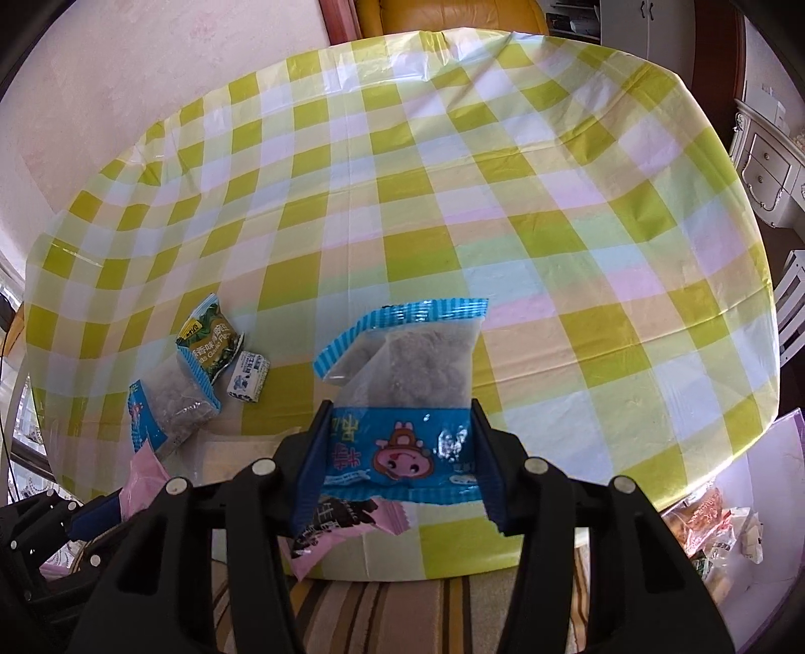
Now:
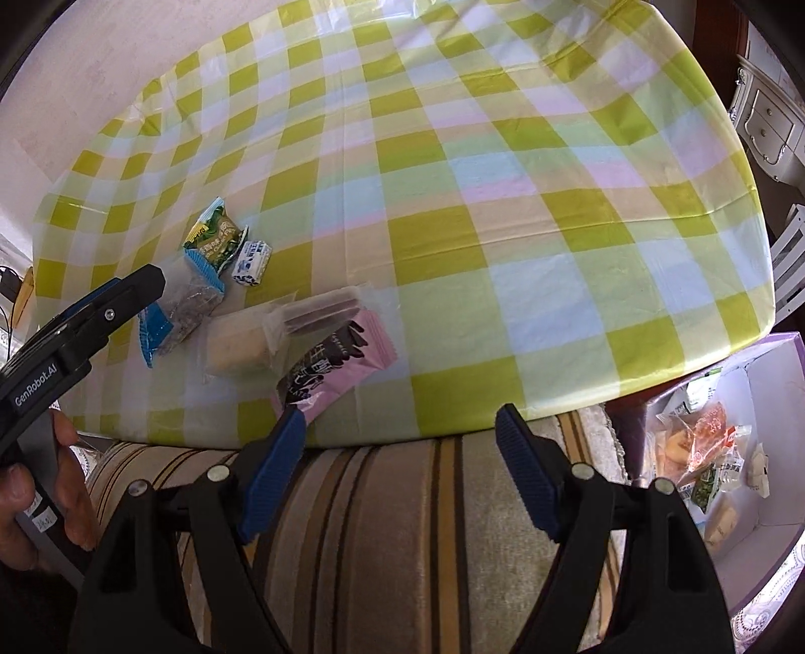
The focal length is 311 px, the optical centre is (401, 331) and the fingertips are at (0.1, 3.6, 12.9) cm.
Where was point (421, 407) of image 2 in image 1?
[428, 553]
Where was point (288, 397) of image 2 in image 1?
[296, 544]
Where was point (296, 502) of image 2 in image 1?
[314, 637]
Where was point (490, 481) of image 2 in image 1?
[496, 622]
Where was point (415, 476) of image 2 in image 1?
[424, 618]
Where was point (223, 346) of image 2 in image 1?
[221, 473]
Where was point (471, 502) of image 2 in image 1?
[479, 641]
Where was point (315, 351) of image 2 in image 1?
[323, 509]
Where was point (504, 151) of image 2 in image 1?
[522, 258]
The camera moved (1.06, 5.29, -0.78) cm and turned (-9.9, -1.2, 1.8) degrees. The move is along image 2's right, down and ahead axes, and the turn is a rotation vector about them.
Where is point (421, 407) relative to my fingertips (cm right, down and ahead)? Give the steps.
Same point in image 1: (428, 553)
Lens distortion: too large to triangulate
Depth by eye ≈ 15.6 cm
Right of the camera = (x - centre x) × depth / focal length = (421 - 401) × 15.6 / 311 = 1.0 cm
Down from the camera = (y - centre y) × depth / focal length = (407 - 331) × 15.6 / 311 = 3.8 cm
Offset = (right, down, depth) - fingertips = (1.0, 3.8, 15.6) - (0.1, 3.6, 12.9) = (0.9, 0.2, 2.7) cm
Would the fingertips close on that exact spot? no
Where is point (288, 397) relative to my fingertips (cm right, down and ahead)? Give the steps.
Same point in image 1: (296, 544)
Lens distortion: too large to triangulate
Depth by eye ≈ 14.8 cm
Right of the camera ≈ -5.7 cm
Down from the camera ≈ 3.4 cm
Offset = (right, down, depth) - fingertips = (-5.7, 3.4, 14.8) - (0.1, 3.6, 12.9) = (-5.8, -0.2, 1.9) cm
Would the fingertips close on that exact spot? no
